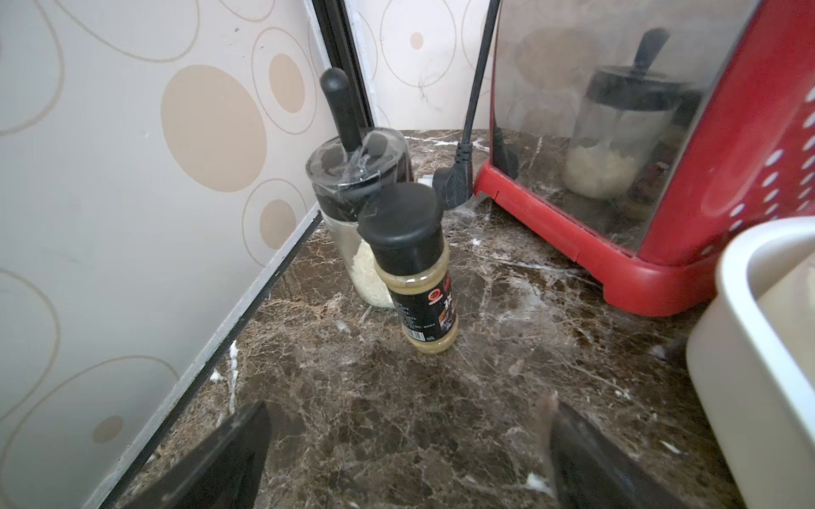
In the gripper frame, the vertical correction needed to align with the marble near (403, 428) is 7.6 cm down.
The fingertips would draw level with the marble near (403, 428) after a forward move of 4.6 cm.
